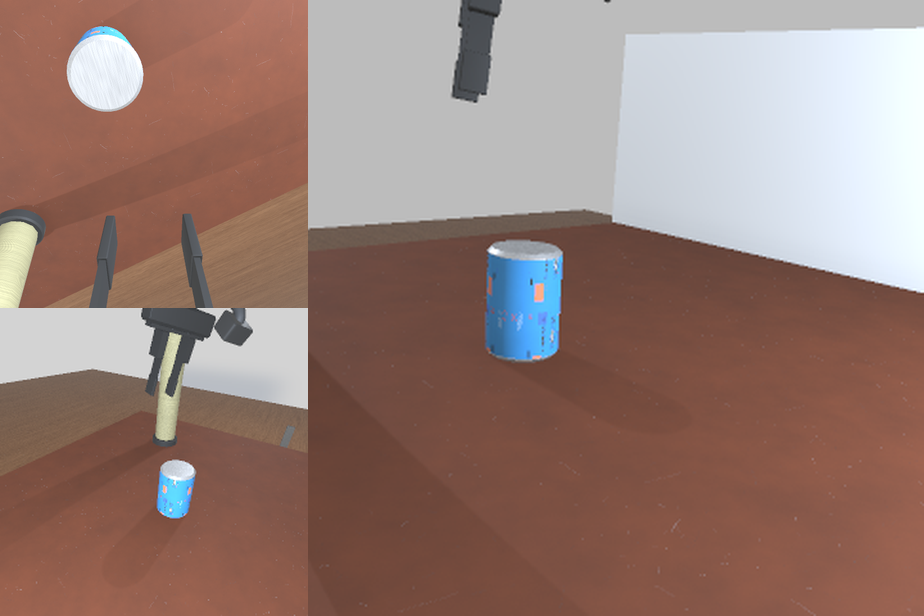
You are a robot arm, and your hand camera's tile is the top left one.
[INFO] the spot at (20, 50) camera range: 11.9 inches
[INFO] the can at (104, 70) to the spot at (298, 188) straight line: 73.2 inches
[INFO] deeper object, the spot at (108, 212) vs the can at (104, 70): The spot at (108, 212)
[INFO] the spot at (265, 119) observed depth: 16.7 inches
[INFO] depth reading for the spot at (44, 273): 21.0 inches
[INFO] distance the spot at (20, 50) to the spot at (278, 67): 14.7 inches
[INFO] range to the spot at (153, 174): 17.5 inches
[INFO] nearest to cam (the spot at (278, 67)|the spot at (298, 188)): The spot at (278, 67)
